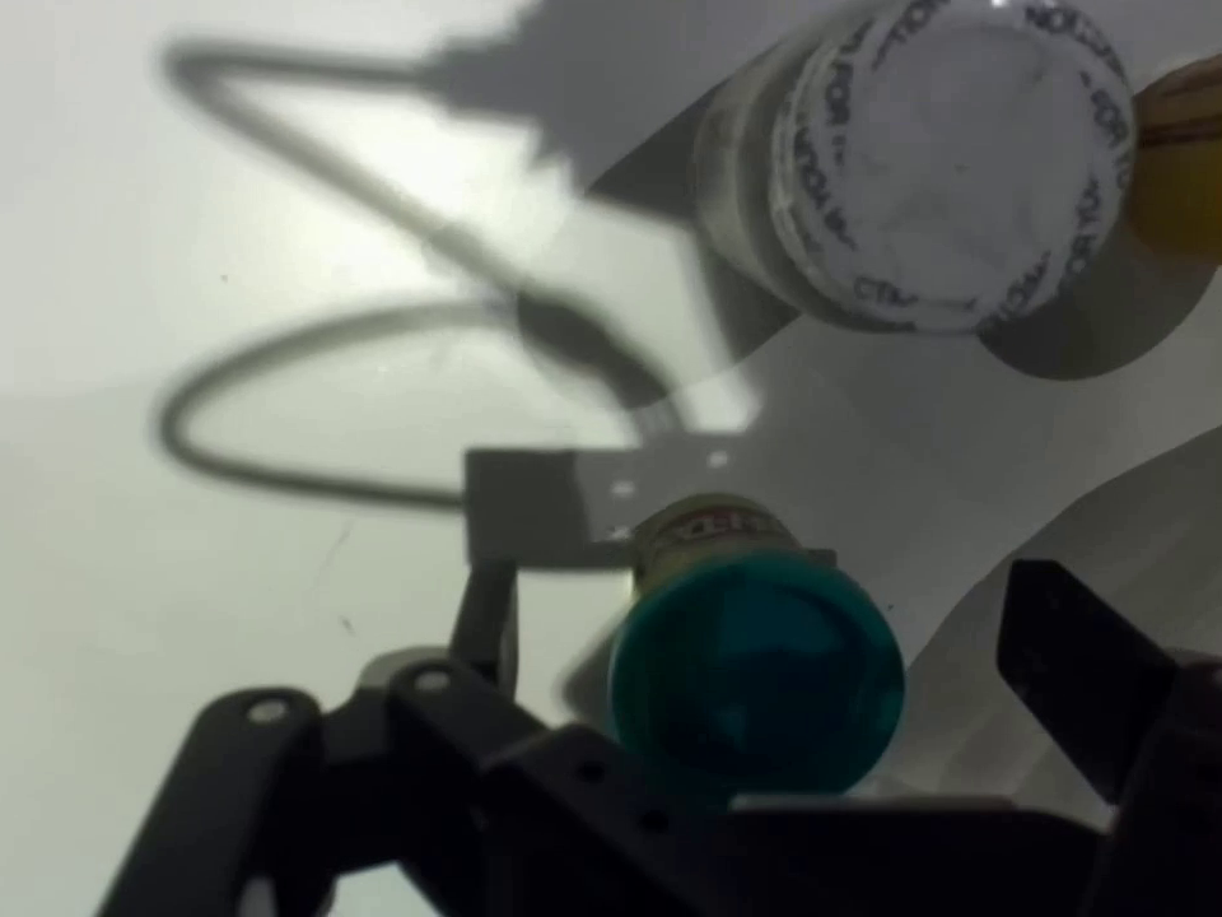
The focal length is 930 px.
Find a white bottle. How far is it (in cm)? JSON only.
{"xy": [955, 164], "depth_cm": 10.8}
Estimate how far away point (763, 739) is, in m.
0.166
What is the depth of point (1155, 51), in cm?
18.3
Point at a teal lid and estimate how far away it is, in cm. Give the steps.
Pixel: (755, 670)
Edge pixels: (610, 678), (903, 668)
Apparent size = sqrt((903 - 610)**2 + (678 - 668)**2) = 293 px
Real size ~ 5.0 cm
Distance = focal length * real size / apparent size = 930 * 5.0 / 293 = 15.9 cm
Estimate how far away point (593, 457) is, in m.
0.208
